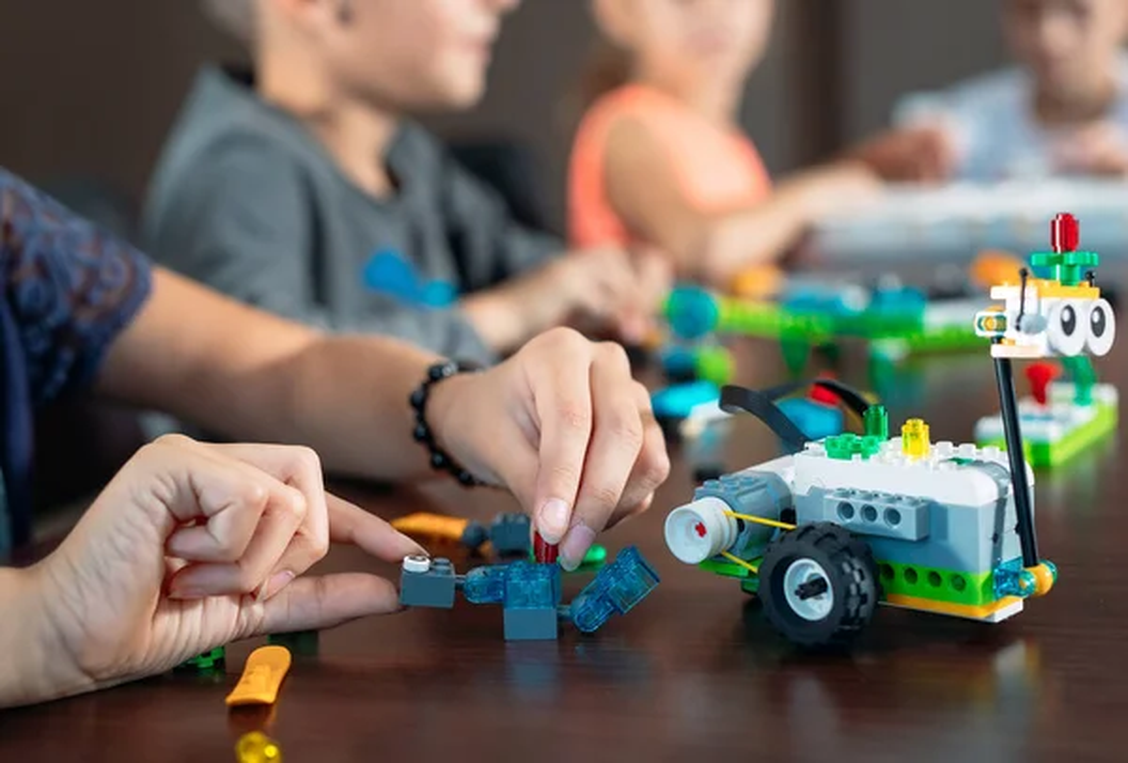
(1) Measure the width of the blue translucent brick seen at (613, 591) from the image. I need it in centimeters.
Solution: 1.3 cm
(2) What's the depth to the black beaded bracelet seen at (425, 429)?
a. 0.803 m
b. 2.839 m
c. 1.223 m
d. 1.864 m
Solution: a
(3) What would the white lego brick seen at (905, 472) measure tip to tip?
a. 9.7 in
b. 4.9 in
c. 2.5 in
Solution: c
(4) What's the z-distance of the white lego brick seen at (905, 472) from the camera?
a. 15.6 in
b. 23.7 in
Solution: b
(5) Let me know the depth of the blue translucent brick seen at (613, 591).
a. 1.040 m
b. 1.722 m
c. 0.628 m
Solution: c
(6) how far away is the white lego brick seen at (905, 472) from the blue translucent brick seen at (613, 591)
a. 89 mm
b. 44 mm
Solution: a
